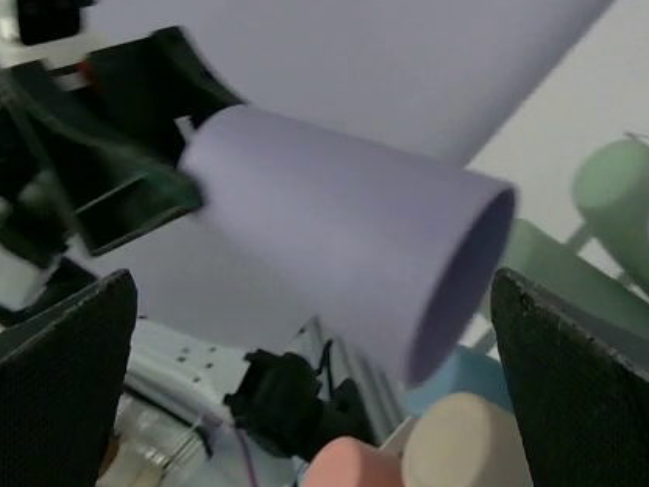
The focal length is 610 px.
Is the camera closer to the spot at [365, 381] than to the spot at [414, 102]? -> Yes.
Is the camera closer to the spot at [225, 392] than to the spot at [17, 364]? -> No.
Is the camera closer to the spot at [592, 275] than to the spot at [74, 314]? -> No.
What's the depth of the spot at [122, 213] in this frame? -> Approx. 28.9 cm.
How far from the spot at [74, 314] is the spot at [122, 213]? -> Approx. 18.6 cm.
